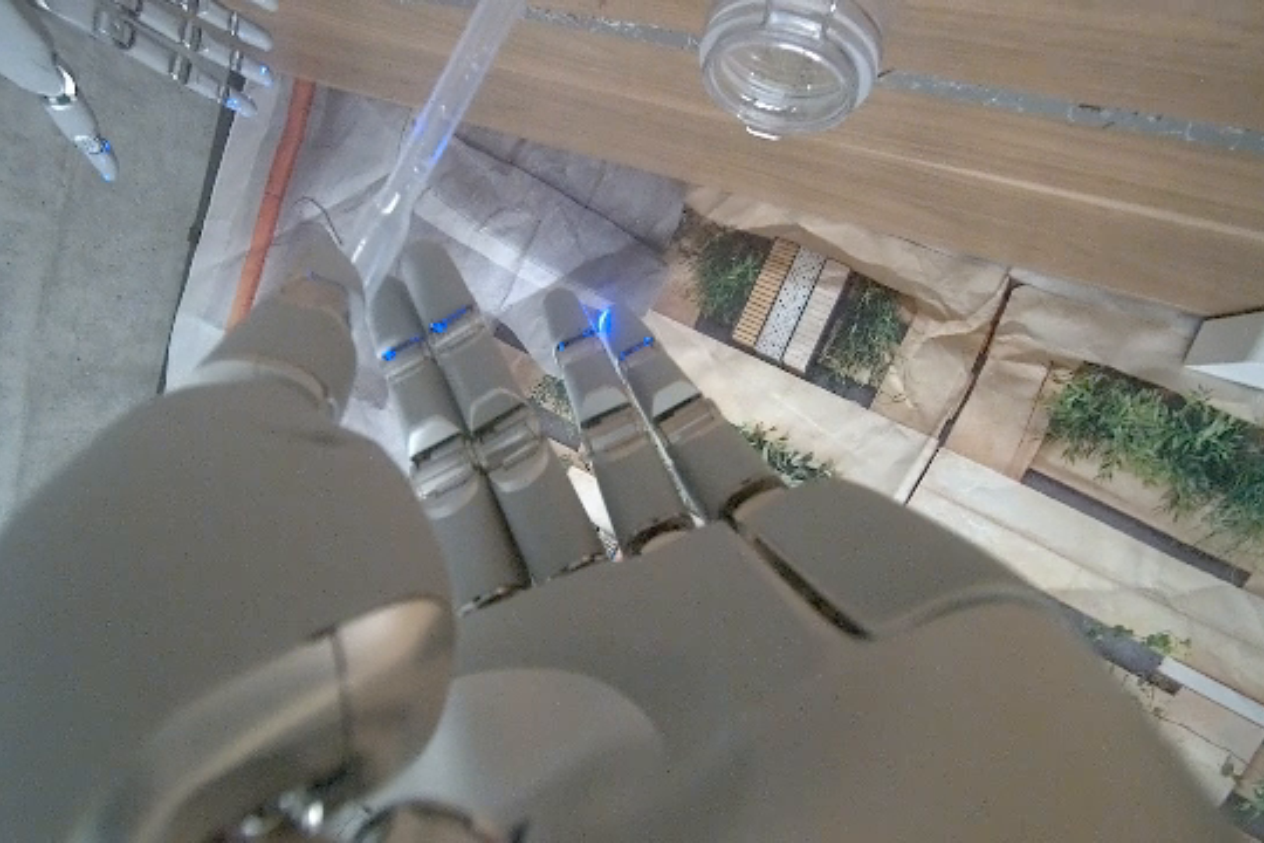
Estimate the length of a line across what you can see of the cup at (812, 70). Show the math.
Actual span: about 7.3 cm
Edge pixels: (701, 70), (878, 70)
Span in the image = 878 - 701 = 177 px
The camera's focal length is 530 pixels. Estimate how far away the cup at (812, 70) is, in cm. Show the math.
Distance from the camera = focal length * actual span / span in the image = 530 * 7.3 / 177 = 21.9 cm
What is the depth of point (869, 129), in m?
0.401
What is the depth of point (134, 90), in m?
0.772
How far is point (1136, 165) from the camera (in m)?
0.333
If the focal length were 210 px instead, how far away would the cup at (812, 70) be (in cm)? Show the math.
Distance from the camera = focal length * actual span / span in the image = 210 * 7.3 / 177 = 8.7 cm
